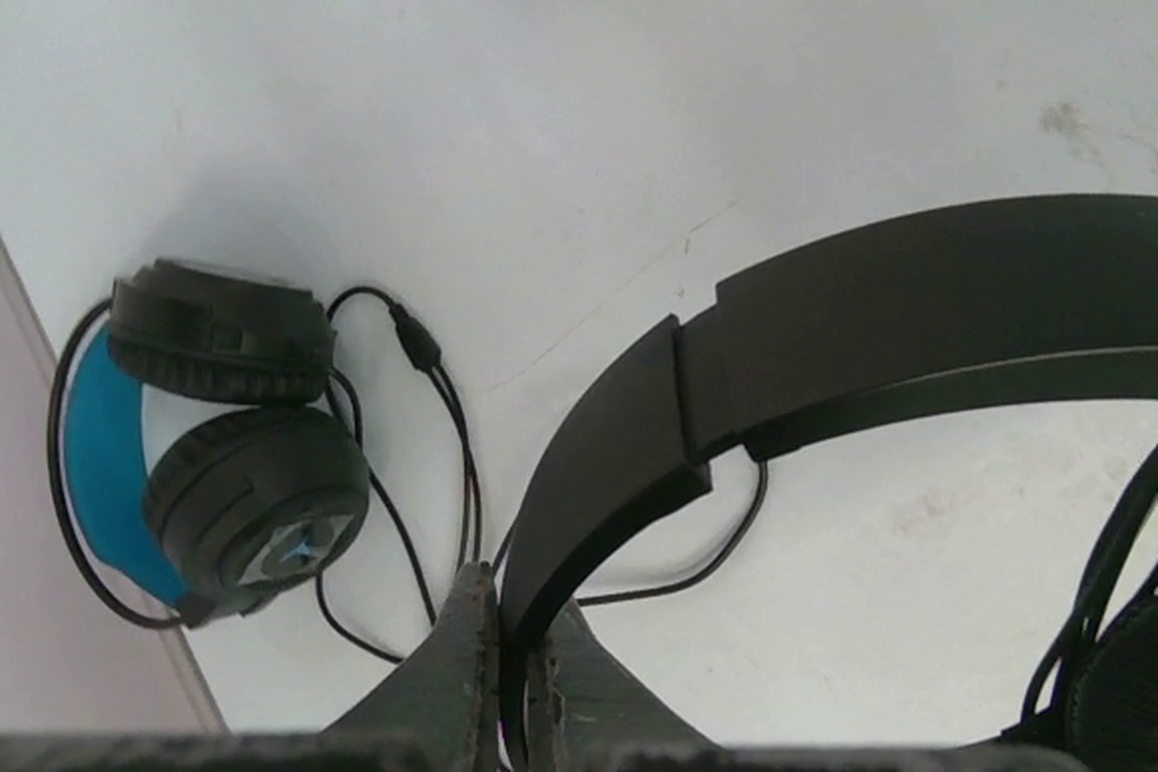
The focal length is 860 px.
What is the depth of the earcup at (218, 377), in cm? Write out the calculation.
Actual size ≈ 8.9 cm
Opposite edges: (115, 361), (319, 394)
Size in pixels = sqrt((319 - 115)^2 + (394 - 361)^2) = 207 px
Distance = focal length * actual size / size in pixels = 860 * 8.9 / 207 = 37.0 cm
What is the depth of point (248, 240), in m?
0.459
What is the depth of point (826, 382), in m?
0.077
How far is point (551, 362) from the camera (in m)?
0.390
